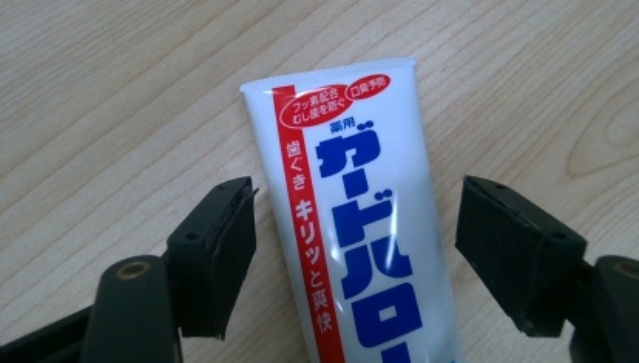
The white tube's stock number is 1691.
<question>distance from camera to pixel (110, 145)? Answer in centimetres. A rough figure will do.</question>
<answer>~12 cm.</answer>
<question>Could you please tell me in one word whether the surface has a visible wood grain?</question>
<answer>Yes</answer>
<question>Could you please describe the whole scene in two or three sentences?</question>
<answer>A white tube with large blue Japanese lettering and a red stripe lies on a light wood-grain surface. Two black gripper fingers reach in from the lower left and lower right, one on either side of the tube.</answer>
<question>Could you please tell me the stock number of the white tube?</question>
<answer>1691</answer>
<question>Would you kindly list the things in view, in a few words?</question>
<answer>A printed tube, black gripper fingers, a wooden surface</answer>
